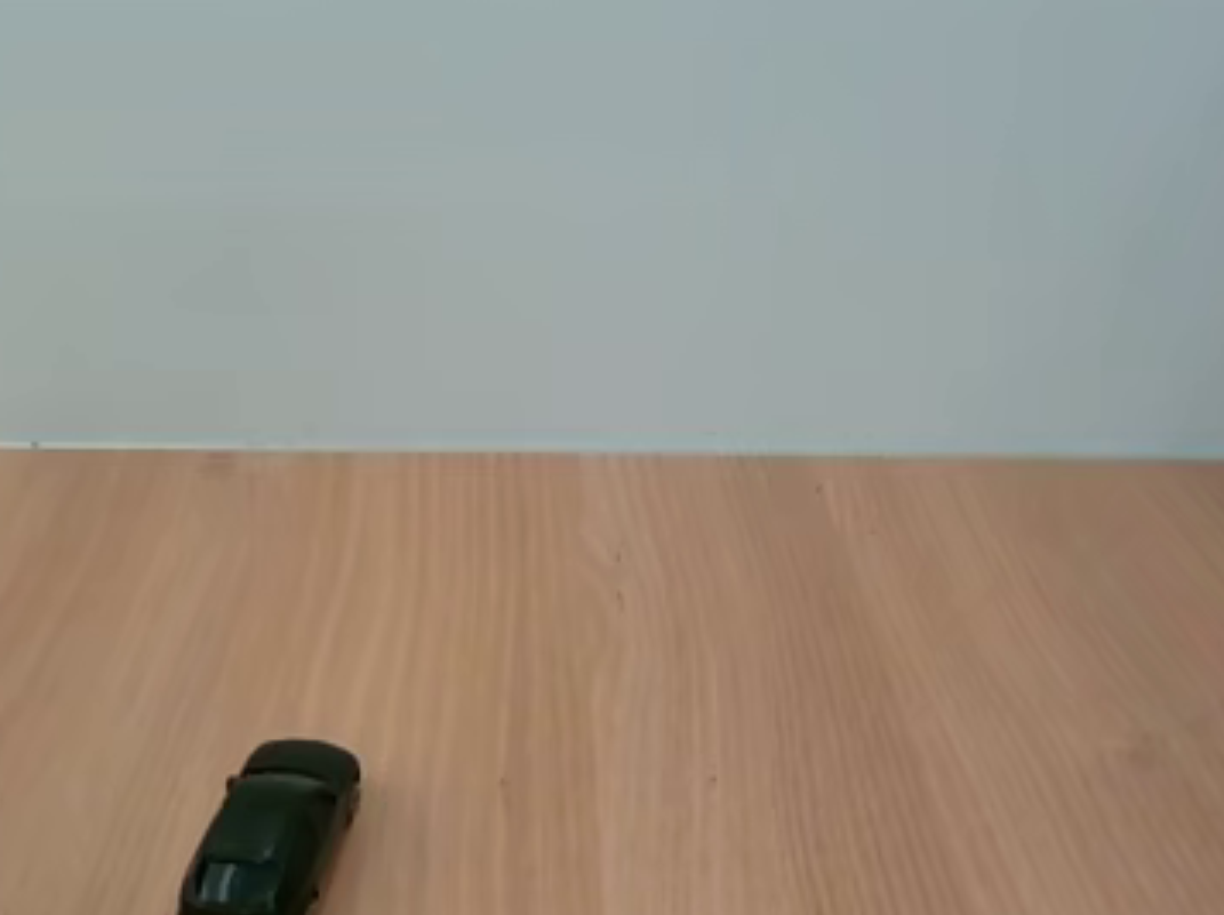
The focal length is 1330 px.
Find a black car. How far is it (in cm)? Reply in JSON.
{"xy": [262, 858], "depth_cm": 28.6}
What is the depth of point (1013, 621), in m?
0.390
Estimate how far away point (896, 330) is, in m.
0.452
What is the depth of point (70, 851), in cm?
31.7
